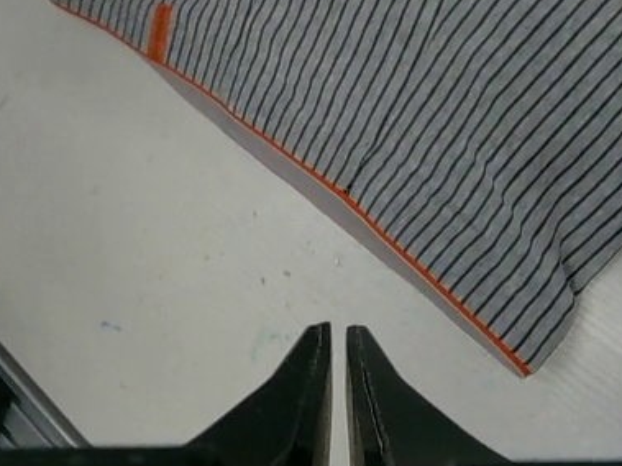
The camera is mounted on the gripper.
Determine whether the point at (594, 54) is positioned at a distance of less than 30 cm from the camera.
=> yes
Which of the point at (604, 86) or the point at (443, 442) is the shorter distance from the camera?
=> the point at (443, 442)
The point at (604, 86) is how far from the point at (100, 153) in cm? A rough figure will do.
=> 27 cm
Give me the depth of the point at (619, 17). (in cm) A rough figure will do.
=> 22 cm
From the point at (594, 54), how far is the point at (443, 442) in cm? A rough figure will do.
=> 19 cm
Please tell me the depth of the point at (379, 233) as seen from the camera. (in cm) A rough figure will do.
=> 29 cm
